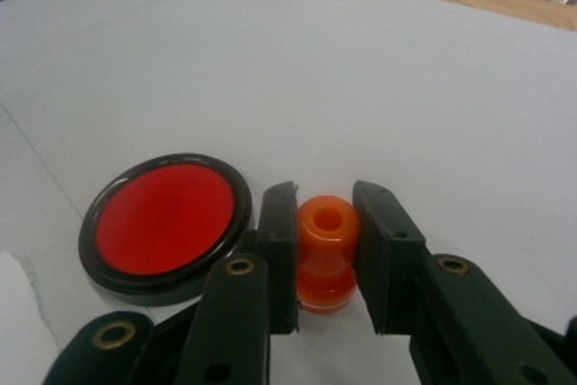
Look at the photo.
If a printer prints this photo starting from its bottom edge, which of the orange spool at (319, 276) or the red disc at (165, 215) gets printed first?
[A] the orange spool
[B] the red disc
A
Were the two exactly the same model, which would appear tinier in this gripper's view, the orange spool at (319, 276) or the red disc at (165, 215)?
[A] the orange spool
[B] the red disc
B
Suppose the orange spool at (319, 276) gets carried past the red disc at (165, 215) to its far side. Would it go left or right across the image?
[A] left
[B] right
A
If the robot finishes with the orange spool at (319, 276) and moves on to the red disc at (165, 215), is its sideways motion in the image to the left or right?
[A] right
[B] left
B
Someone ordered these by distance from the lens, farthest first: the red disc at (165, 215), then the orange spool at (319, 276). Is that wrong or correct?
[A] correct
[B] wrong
A
